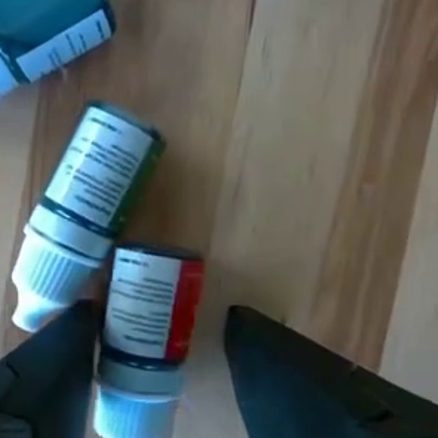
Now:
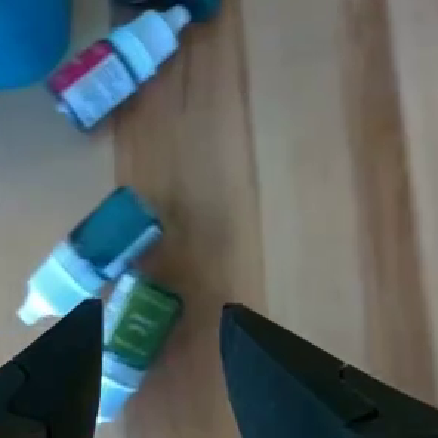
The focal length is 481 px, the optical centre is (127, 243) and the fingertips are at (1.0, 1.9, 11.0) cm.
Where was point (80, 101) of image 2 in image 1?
out of view
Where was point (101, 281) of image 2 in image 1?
[14, 77]
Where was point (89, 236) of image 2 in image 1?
[6, 6]
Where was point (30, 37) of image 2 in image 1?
out of view
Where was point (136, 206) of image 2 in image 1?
out of view
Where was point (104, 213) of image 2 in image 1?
out of view
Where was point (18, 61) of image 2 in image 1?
out of view
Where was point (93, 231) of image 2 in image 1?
[14, 2]
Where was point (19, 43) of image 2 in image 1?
out of view
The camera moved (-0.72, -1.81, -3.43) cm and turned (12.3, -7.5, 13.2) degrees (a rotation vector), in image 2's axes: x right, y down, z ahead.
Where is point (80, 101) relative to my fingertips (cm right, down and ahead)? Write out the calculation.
Match in image 1: out of view, so can't triangulate
Estimated depth ~ 14.1 cm
Right of the camera = (x - centre x) * depth / focal length = (80 - 127) * 14.1 / 481 = -1.4 cm
Down from the camera = (y - centre y) * depth / focal length = (101 - 243) * 14.1 / 481 = -4.2 cm
Offset = (right, down, depth) - fingertips = (-1.4, -4.2, 14.1) - (1.0, 1.9, 11.0) = (-2.4, -6.1, 3.1) cm
Between the fingers? no
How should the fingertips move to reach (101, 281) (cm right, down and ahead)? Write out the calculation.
Match in image 1: (14, 77)
Lens distortion: small
With the camera's turn undone = (14, 77) rotated by (-12.3, 7.5, -13.2) degrees = (61, 209)
Shift in y = 209 - 281 = -72 px
Pixels from centre = 209 - 243 = -34 px
Depth = (focal length * move down - pixels from centre * move ahead) / shift = (481 * (-1.81) - (-34) * (-3.43)) / (-72) = (-870.61 - 116.62) / (-72) = -987.23 / (-72) = 13.7 cm
Right of the camera = (x - centre x) * depth / focal length = (101 - 127) * 13.7 / 481 = -0.7 cm
Down from the camera = (y - centre y) * depth / focal length = (281 - 243) * 13.7 / 481 = 1.1 cm
Offset = (right, down, depth) - fingertips = (-0.7, 1.1, 13.7) - (1.0, 1.9, 11.0) = (-1.7, -0.8, 2.7) cm
Between the fingers? no
